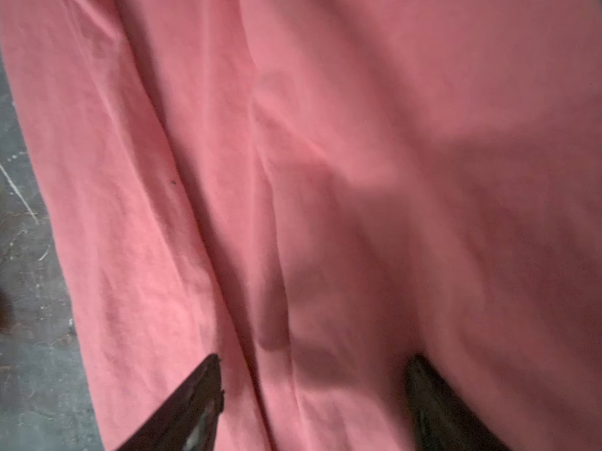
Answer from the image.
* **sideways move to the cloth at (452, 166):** Right by 46 millimeters
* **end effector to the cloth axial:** 22 millimeters
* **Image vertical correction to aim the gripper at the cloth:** Up
